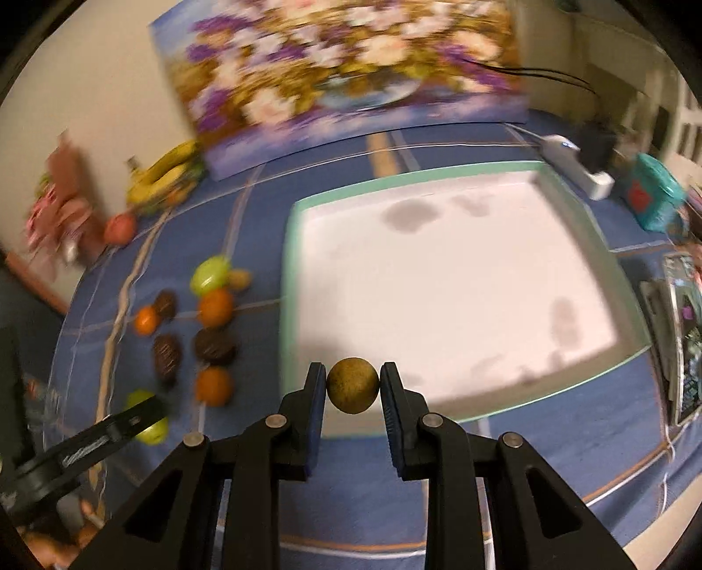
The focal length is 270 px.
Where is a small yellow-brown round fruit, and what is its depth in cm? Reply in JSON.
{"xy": [352, 380], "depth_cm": 11.8}
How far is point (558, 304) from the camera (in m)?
0.177
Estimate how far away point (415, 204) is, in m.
0.265
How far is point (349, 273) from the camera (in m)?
0.243
